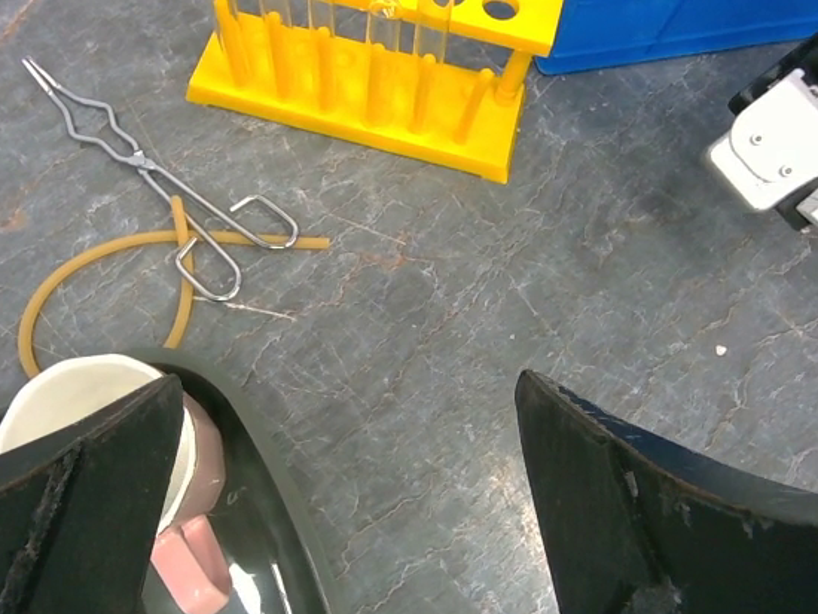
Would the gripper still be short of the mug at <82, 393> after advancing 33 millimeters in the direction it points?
Yes
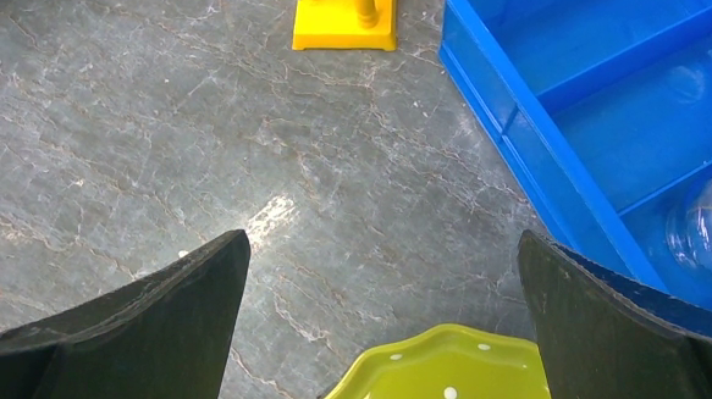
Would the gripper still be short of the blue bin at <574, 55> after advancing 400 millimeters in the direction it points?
No
